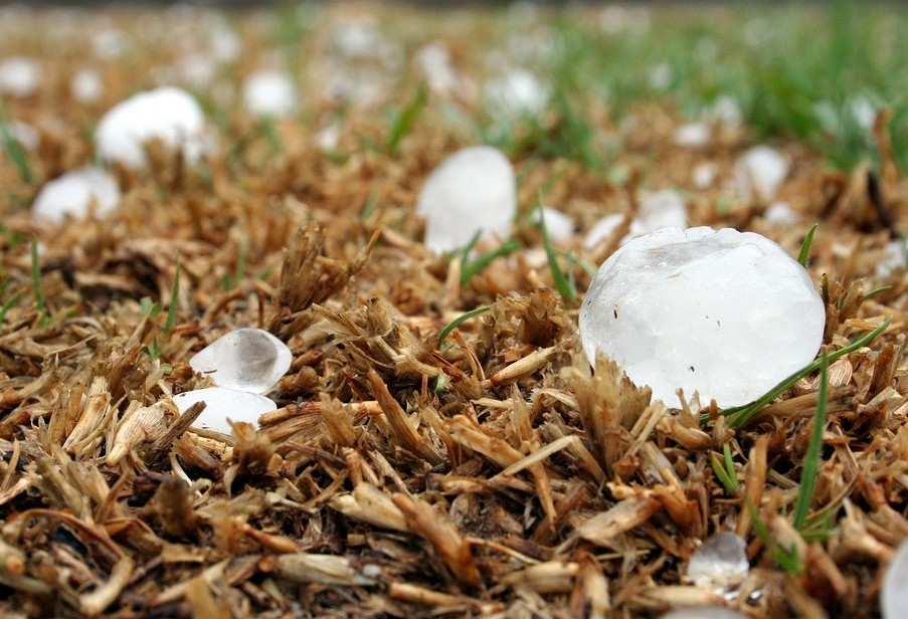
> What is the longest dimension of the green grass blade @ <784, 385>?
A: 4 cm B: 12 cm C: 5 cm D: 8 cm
A: 4 cm
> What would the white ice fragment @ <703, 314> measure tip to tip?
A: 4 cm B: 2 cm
A: 4 cm
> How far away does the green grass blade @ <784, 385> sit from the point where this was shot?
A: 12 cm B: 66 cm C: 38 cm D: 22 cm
D: 22 cm
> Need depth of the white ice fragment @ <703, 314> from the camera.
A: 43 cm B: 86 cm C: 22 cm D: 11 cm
C: 22 cm
